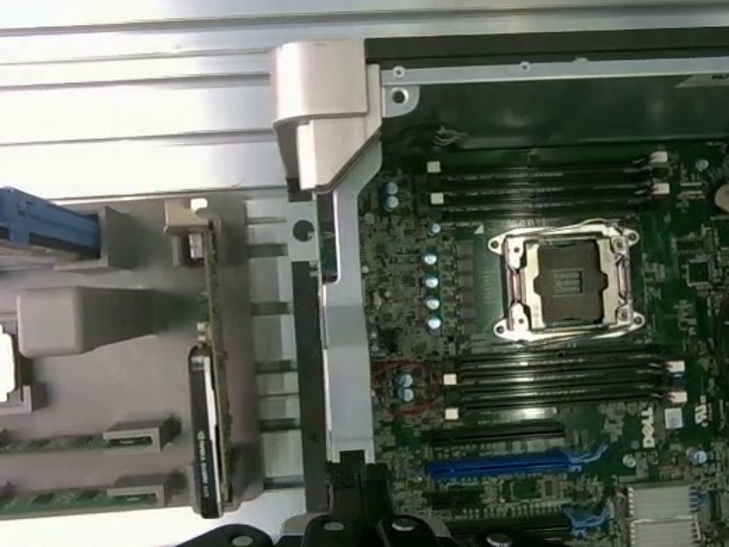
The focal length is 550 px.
**Compare the depth of the surface at [351, 58] and the surface at [503, 368]; which is closer to the camera?**
surface at [351, 58]

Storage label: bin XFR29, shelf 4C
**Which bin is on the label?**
Bin XFR29

**Please tell me the depth of the surface at [270, 460] as seen from the camera. Measure in cm. A rough figure will do. Number only.**
37

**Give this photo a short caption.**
Opened computer hardware on a metal surface

**How much further away from here is the surface at [255, 416] than the surface at [302, 104] in cm? A rough figure will do. Number only.**
16

**Estimate the camera's range to the point located at [204, 455]. Measure in cm. A rough figure will do. Number only.**
29

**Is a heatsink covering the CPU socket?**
No, the socket is uncovered.

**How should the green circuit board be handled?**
Hold it by its edges and ground yourself first to avoid static damage.

